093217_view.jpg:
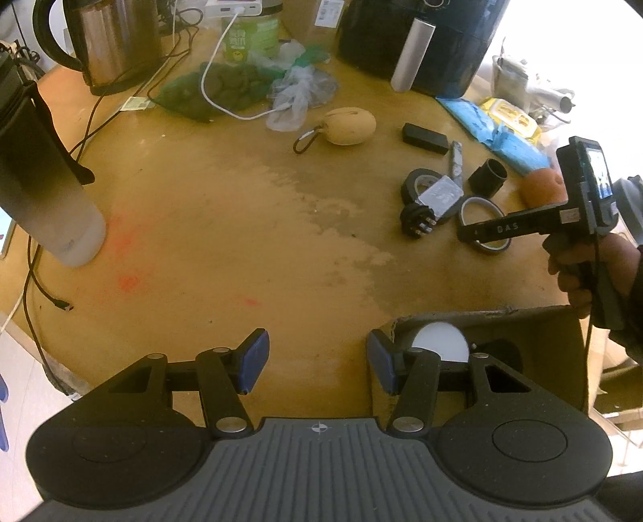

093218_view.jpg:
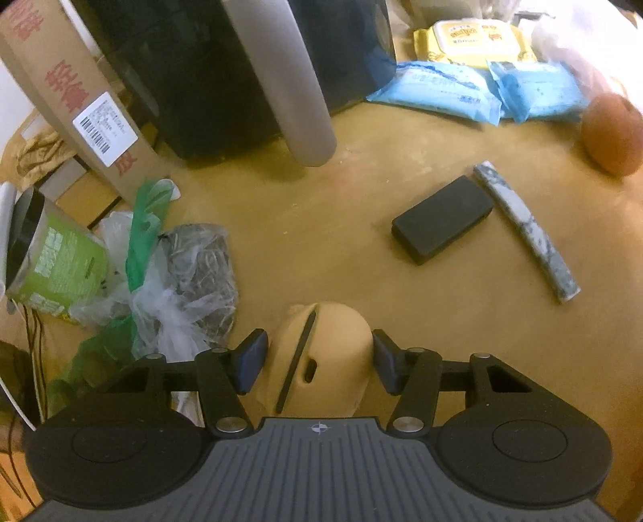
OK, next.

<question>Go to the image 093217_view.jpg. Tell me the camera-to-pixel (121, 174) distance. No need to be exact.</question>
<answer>29 centimeters</answer>
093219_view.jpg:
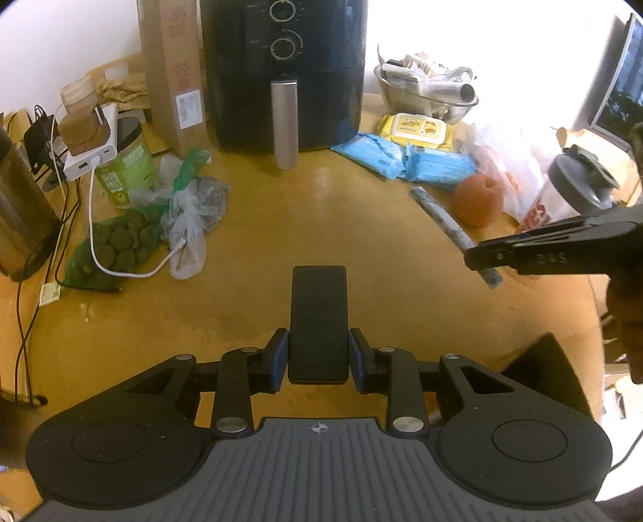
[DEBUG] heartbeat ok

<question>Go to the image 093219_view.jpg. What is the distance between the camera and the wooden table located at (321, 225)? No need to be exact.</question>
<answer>39 centimeters</answer>
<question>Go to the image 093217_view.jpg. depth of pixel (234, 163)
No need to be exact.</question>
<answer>32 centimeters</answer>
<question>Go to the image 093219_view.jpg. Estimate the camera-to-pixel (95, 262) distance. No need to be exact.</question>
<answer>30 centimeters</answer>
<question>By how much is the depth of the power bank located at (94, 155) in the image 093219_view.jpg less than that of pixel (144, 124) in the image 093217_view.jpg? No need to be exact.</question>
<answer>6 centimeters</answer>
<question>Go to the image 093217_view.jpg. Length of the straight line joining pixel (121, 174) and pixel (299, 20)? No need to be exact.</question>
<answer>43 centimeters</answer>
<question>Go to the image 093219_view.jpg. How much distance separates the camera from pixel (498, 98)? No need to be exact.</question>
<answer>55 centimeters</answer>
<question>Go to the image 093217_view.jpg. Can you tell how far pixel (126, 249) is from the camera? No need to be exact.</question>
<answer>26 centimeters</answer>
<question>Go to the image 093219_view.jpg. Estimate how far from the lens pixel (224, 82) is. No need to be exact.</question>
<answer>35 centimeters</answer>
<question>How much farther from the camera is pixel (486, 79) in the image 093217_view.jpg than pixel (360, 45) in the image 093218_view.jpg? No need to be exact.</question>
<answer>37 centimeters</answer>
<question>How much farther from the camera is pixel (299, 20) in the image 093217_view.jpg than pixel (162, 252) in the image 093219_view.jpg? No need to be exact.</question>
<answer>6 centimeters</answer>
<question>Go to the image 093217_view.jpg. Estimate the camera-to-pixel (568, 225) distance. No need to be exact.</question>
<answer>20 centimeters</answer>
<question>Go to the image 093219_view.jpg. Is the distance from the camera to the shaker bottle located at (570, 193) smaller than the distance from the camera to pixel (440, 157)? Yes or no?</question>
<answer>Yes</answer>
